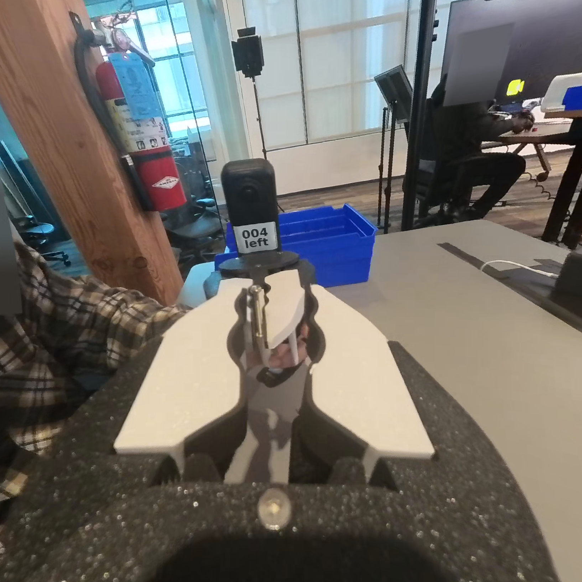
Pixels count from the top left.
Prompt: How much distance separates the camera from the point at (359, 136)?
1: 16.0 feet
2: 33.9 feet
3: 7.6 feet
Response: 1

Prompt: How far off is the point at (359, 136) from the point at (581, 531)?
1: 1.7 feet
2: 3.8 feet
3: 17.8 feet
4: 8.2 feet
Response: 3

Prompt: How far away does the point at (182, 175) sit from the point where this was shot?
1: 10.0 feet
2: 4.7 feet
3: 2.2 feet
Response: 1

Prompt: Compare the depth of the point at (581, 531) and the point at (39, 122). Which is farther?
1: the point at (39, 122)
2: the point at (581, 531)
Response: 1

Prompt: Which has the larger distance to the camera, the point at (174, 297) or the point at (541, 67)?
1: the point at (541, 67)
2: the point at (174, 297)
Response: 1

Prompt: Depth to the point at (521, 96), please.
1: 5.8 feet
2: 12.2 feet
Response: 2

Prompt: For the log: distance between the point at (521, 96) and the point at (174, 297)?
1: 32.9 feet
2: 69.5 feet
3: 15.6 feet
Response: 3

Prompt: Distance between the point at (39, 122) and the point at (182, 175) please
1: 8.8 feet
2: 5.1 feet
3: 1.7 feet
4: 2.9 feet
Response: 1

